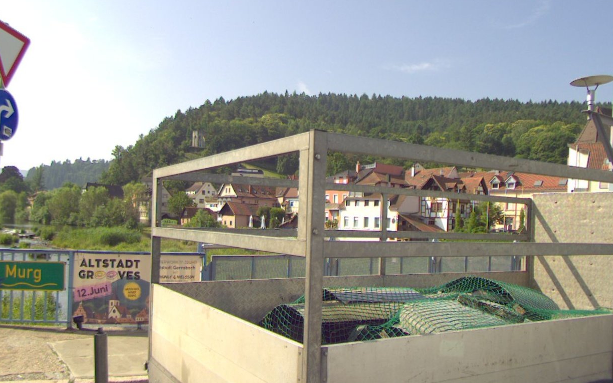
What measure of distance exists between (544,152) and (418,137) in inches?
32.8

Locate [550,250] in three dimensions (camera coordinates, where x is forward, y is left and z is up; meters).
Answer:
(5.44, -2.49, -0.60)

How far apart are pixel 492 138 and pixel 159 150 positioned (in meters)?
1.84

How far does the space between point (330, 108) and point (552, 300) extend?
12.6 feet

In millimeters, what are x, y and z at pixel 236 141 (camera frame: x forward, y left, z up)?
(2163, 310, 214)

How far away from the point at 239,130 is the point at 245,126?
33 mm

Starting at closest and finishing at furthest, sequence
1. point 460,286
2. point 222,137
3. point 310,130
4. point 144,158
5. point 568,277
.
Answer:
point 310,130
point 222,137
point 144,158
point 460,286
point 568,277

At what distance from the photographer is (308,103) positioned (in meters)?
1.64

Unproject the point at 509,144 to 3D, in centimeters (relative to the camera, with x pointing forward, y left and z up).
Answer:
(242, -92, 21)

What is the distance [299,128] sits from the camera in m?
1.63

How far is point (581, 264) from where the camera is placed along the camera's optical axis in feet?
17.0

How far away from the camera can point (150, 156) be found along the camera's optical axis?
123 inches

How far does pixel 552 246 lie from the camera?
5394 millimetres

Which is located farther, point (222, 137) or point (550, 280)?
point (550, 280)

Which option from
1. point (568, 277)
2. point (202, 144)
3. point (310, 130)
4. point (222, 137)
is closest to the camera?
point (310, 130)

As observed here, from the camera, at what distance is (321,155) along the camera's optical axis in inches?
68.4

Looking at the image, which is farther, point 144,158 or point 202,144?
point 144,158

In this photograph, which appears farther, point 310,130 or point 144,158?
point 144,158

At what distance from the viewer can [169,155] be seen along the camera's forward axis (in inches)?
112

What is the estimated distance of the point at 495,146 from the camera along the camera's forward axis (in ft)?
7.78

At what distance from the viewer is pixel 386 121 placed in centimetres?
199

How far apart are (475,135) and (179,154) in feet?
4.92

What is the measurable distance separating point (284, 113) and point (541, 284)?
15.2 feet
